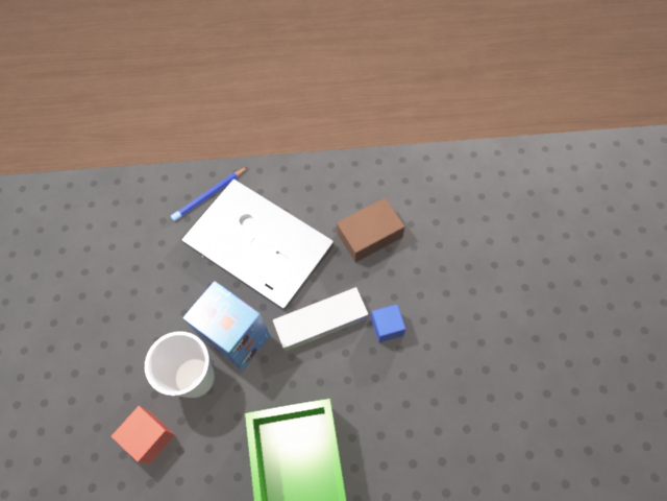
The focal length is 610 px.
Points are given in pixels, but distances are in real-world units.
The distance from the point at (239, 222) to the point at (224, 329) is 7.6 inches.
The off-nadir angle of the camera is 23 deg.
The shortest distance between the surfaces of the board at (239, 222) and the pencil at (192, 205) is 0.2 inches.
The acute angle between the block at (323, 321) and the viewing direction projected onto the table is 72 deg.
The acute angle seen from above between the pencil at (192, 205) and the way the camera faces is 55 deg.
